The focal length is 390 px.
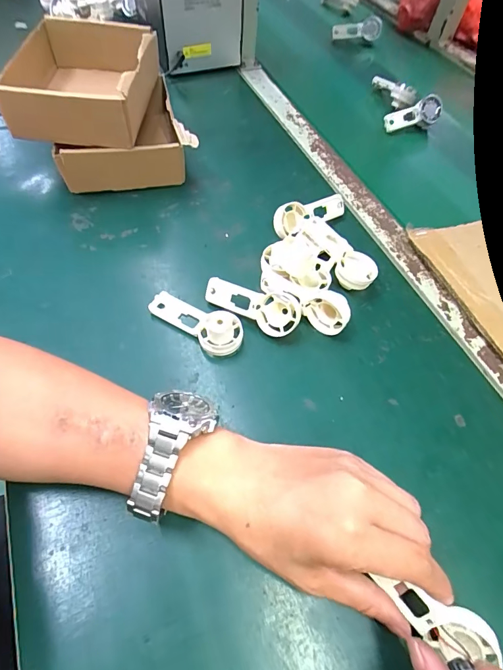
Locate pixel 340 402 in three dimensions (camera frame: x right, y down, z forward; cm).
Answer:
(7.5, 5.7, 32.8)

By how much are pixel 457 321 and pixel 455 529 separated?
0.640 feet

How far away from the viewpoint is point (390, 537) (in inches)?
8.26

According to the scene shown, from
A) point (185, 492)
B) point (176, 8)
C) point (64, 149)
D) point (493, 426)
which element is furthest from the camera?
point (176, 8)

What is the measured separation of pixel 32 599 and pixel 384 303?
371 millimetres

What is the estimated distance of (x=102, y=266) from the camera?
0.399 m

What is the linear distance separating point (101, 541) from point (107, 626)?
0.162ft

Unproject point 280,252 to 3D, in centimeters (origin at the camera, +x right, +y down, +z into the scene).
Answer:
(2.9, -8.2, 38.4)

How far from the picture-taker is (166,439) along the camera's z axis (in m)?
0.245

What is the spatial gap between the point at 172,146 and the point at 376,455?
0.377 m

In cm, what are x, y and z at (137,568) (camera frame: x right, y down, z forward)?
(-7.6, 15.6, 25.9)

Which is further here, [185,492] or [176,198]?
[176,198]

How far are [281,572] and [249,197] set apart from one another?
40.0 centimetres

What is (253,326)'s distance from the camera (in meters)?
0.362

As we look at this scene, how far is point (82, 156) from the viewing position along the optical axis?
0.422 meters

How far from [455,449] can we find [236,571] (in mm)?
195

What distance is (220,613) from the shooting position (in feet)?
0.807

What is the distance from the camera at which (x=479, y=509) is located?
29.0cm

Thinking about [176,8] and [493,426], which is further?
[176,8]

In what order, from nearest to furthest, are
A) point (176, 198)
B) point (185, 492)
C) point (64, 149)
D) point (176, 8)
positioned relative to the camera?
1. point (185, 492)
2. point (64, 149)
3. point (176, 198)
4. point (176, 8)

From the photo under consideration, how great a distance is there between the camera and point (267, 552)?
0.755 feet

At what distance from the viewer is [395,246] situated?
43.9 cm

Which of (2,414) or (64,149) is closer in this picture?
(2,414)
